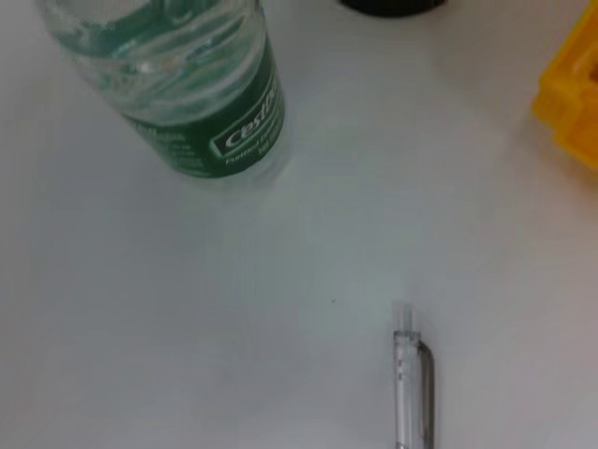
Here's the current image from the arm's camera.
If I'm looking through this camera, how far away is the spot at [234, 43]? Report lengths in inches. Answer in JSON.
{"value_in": 6.7}
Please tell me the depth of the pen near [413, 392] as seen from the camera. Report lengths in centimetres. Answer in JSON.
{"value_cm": 23.5}
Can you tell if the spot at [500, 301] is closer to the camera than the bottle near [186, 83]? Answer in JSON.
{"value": false}
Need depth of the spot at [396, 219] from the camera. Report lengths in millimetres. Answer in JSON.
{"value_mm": 254}
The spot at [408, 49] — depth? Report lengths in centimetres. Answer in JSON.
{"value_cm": 27.3}
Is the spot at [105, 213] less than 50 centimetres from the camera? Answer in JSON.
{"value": true}
